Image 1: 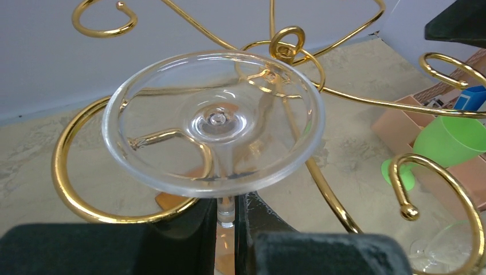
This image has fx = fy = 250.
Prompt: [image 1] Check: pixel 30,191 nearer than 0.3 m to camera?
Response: No.

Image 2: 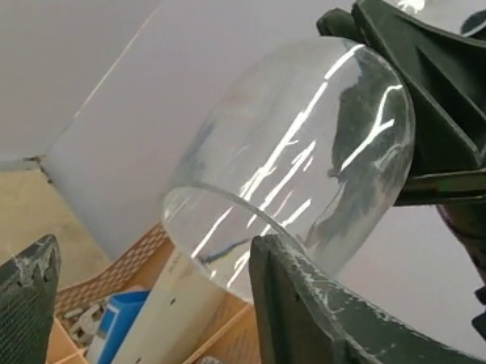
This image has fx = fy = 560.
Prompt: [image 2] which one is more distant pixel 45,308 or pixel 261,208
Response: pixel 261,208

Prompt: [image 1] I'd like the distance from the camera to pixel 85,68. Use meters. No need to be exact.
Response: 0.46

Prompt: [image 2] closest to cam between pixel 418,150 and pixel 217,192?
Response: pixel 217,192

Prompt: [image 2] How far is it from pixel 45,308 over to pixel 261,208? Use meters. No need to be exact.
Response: 0.07

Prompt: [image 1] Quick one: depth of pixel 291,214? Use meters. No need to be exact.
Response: 0.43

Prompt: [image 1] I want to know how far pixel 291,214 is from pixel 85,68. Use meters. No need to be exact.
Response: 0.47

